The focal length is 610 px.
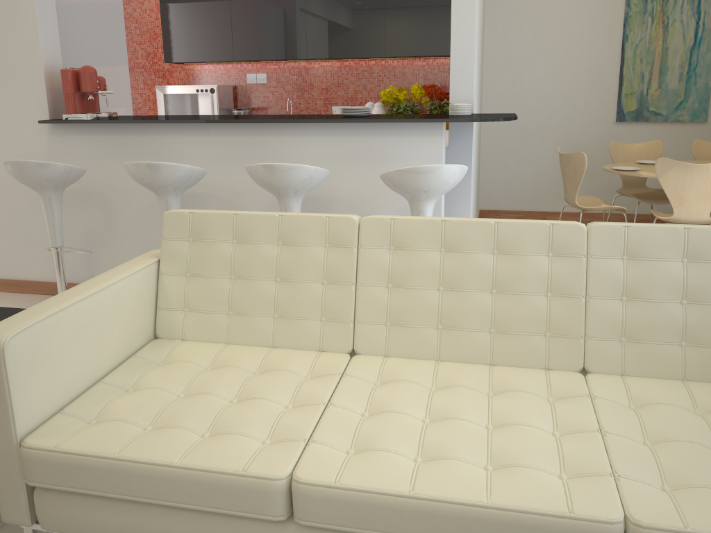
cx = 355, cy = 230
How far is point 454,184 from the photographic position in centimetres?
311

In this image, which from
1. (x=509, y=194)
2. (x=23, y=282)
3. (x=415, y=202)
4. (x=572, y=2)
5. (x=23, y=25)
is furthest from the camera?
(x=509, y=194)

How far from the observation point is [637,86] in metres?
6.01

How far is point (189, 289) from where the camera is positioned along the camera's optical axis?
2349 mm

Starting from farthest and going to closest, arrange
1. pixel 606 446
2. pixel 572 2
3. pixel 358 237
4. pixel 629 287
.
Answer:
pixel 572 2
pixel 358 237
pixel 629 287
pixel 606 446

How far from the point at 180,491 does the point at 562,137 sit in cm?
560

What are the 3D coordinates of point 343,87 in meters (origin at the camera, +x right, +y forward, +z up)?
(-0.13, 6.66, 1.55)

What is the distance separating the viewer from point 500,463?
1.58m

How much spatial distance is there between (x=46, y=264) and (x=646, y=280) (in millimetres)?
3827

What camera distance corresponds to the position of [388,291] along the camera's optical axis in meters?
2.19

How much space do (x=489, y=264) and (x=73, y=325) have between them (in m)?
1.37

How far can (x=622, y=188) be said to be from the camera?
551 centimetres

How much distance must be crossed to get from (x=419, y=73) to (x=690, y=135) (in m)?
2.75

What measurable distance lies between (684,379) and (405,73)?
503 cm

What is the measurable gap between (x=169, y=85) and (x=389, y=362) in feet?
19.2

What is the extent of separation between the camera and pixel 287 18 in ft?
20.6

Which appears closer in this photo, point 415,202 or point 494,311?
point 494,311

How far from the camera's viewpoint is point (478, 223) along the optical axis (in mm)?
2134

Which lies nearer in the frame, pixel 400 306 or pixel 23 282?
pixel 400 306

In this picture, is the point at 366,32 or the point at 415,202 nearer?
the point at 415,202

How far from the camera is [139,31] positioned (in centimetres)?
703

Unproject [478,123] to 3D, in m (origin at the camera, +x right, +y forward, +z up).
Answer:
(1.03, 5.14, 0.90)

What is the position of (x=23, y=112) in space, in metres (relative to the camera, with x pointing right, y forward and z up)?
(-2.18, 4.04, 0.78)
